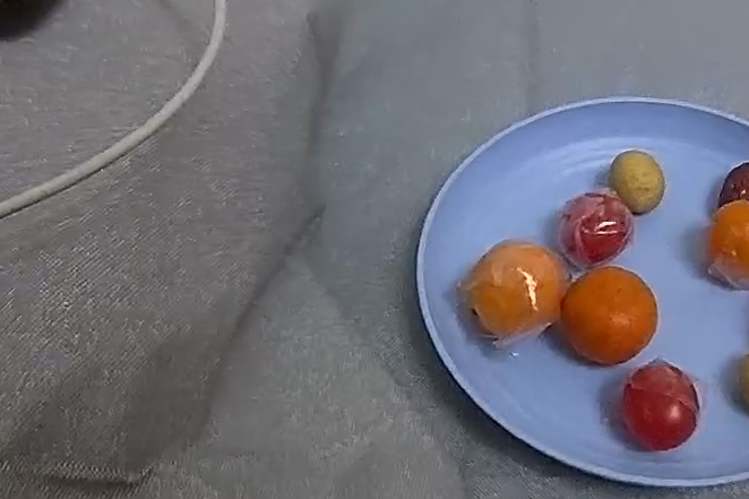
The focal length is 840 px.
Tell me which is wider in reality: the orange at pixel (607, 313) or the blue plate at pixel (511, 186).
the blue plate
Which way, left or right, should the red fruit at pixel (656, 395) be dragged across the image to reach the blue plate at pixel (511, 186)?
left
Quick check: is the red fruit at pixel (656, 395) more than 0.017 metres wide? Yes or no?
yes
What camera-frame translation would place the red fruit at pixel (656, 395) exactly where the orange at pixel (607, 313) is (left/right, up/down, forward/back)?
left 0.015 metres, up 0.030 metres, forward 0.017 metres
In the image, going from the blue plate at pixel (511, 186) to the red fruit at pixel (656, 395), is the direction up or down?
down
